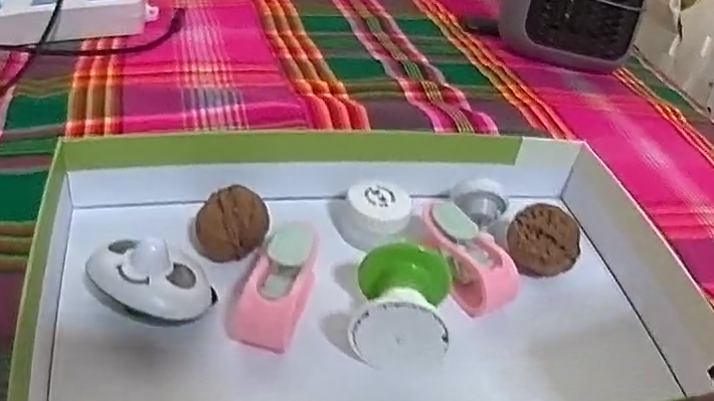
Prompt: If I poke the white oval gadget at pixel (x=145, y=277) on its left side, will it slide toward the centre of the photo?
Response: yes

Prompt: Rotate the picture 90 degrees anticlockwise: which edge, top or bottom, is the white oval gadget now closer to?
Response: bottom

